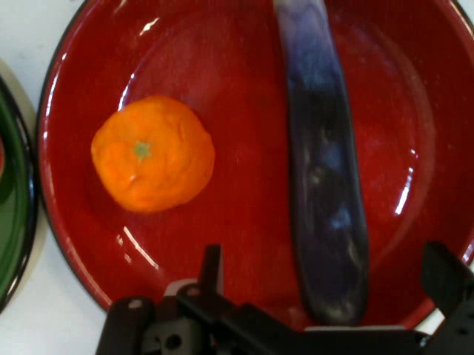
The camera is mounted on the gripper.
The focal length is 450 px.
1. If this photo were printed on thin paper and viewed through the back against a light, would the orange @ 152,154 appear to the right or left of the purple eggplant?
Right.
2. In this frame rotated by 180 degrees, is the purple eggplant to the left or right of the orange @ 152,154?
Left.
